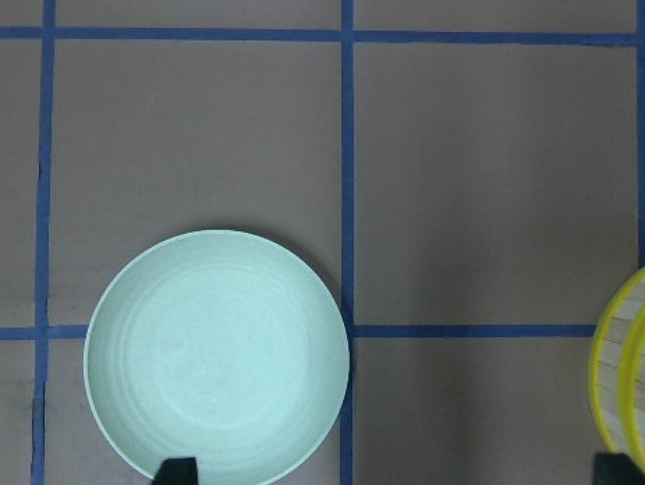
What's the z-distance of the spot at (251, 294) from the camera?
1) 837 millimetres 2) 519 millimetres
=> 2) 519 millimetres
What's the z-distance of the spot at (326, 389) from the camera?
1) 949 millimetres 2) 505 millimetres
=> 2) 505 millimetres
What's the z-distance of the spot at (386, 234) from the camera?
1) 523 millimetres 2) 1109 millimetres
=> 1) 523 millimetres
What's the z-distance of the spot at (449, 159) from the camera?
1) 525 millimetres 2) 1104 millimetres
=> 1) 525 millimetres
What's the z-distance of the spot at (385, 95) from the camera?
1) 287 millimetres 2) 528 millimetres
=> 2) 528 millimetres
